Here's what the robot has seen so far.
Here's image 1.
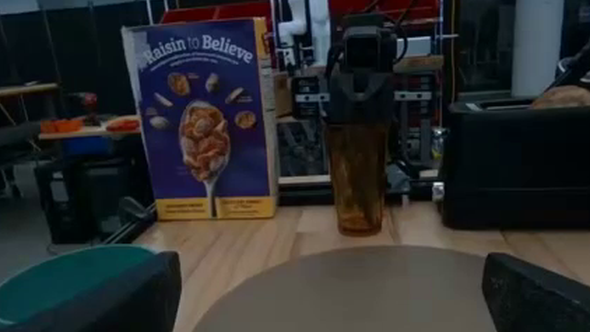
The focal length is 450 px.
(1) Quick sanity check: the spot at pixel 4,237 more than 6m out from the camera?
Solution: No
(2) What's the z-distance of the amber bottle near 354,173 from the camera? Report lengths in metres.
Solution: 0.61
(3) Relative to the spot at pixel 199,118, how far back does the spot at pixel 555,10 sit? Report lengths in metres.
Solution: 4.39
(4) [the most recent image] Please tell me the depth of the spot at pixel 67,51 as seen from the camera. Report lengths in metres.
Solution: 4.60
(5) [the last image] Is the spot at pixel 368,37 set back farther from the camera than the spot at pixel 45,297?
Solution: Yes
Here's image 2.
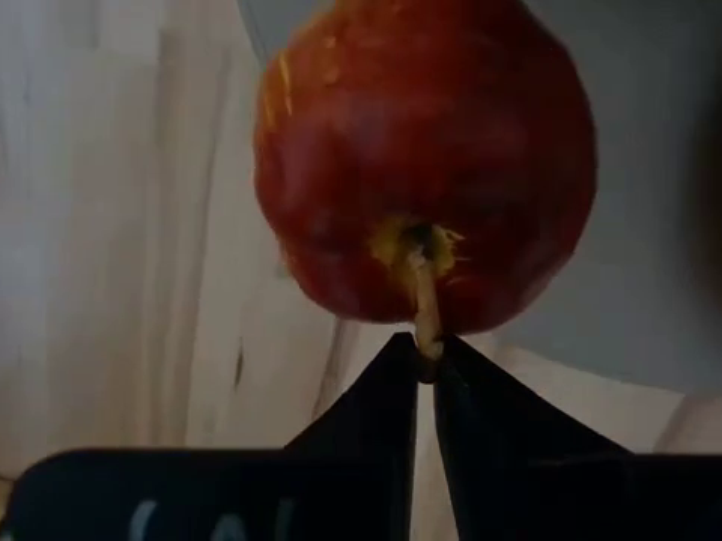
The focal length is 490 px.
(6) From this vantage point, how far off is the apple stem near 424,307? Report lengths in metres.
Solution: 0.09
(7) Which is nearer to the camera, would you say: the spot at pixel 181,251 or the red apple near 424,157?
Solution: red apple near 424,157
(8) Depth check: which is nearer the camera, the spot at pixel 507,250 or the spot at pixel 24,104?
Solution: spot at pixel 507,250
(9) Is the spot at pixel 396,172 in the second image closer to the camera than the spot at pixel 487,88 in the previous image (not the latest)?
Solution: Yes
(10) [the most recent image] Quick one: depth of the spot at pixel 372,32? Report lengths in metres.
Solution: 0.08
